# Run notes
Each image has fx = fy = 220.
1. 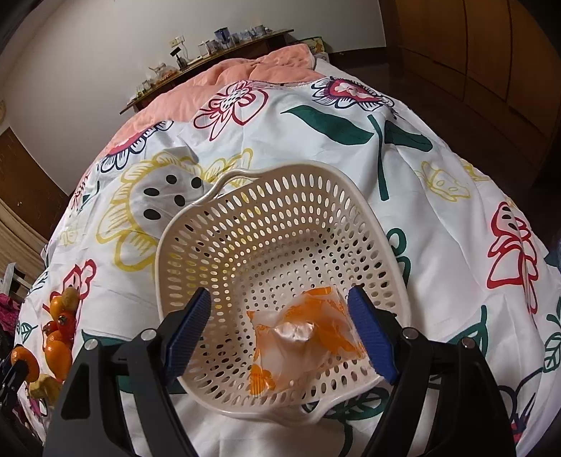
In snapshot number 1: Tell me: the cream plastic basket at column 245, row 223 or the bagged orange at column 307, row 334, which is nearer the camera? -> the bagged orange
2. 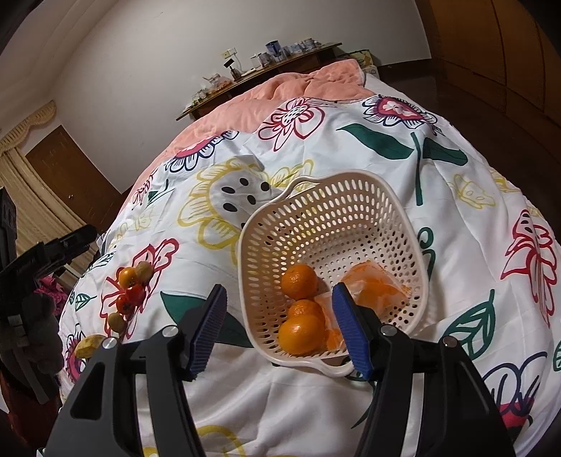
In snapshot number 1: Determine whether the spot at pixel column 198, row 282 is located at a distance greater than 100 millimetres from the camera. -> yes
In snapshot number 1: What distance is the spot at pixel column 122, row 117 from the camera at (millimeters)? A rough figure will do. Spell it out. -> two thousand one hundred millimetres
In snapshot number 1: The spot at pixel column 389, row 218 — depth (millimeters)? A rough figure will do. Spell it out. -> one hundred eighty-four millimetres
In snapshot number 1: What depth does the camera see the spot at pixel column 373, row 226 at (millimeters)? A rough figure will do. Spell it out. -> one hundred twenty-seven millimetres
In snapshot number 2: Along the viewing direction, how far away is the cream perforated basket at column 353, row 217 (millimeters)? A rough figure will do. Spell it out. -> two hundred forty-two millimetres
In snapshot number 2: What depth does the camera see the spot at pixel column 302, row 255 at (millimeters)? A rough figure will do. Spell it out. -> two hundred seventy millimetres
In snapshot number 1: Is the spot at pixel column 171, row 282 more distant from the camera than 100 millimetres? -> yes
